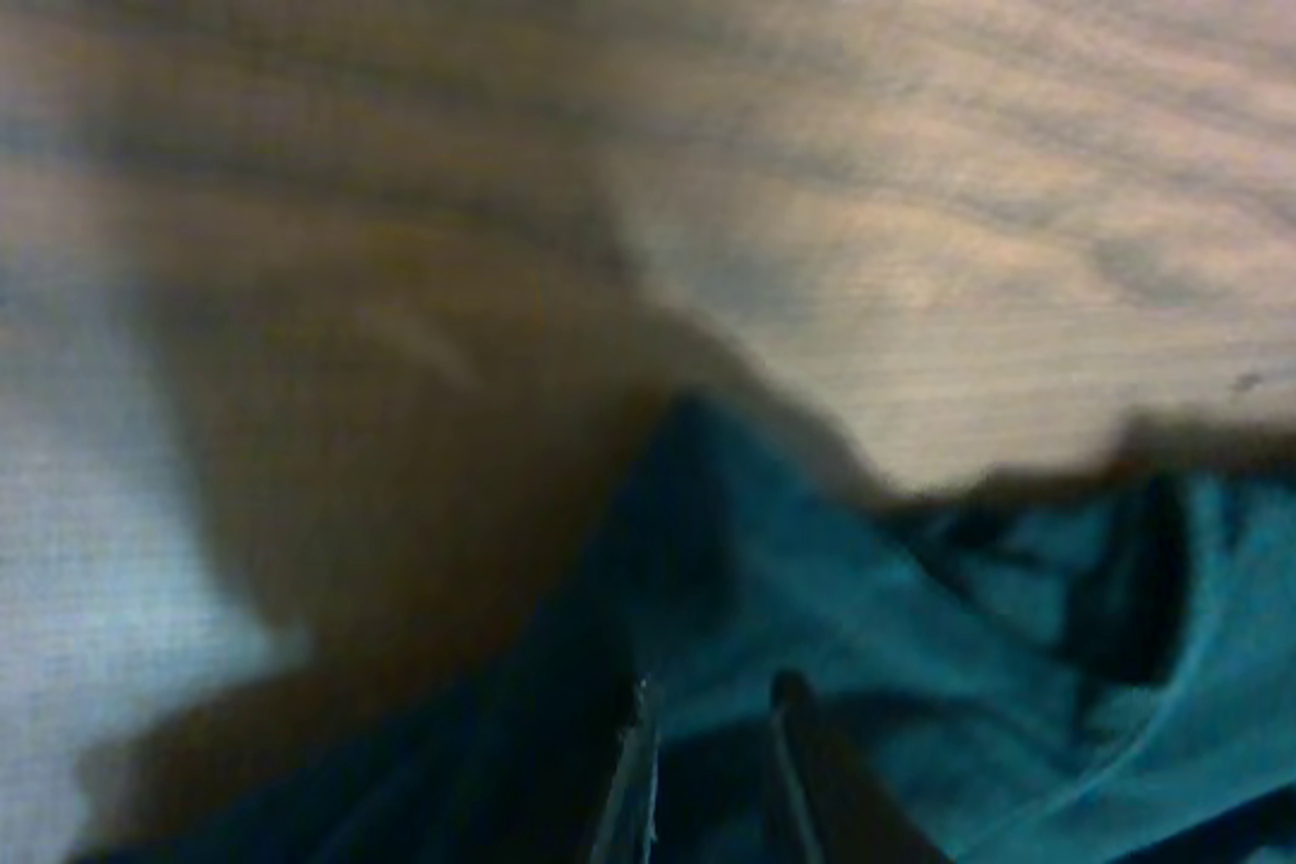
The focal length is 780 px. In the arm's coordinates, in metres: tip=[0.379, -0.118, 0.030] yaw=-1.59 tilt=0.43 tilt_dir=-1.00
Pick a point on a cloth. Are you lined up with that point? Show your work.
Cloth: at (1134, 680)
Where the gripper would land: (614, 596)
Gap right in the image ≈ 0.108 m
Gap up in the image ≈ -0.030 m
Image right, in the arm's axes = (cos(yaw), sin(yaw)) = (cos(-1.59), sin(-1.59)) = (-0.019, -1.000)
Image up, in the arm's axes = (-sin(yaw), cos(yaw)) = (1.000, -0.019)
Move = gap right × image right + gap up × image up = 0.108 × (-0.019, -1.000) + (-0.030) × (1.000, -0.019) = (-0.032, -0.107) m
Target = tip + move = (0.379, -0.118) + (-0.032, -0.107) = (0.347, -0.225) m
Distance to move = √((-0.032)² + (-0.107)²) = 0.112 m
Lined up (within 0.02 m)? 0.112 ≥ 0.02, so no
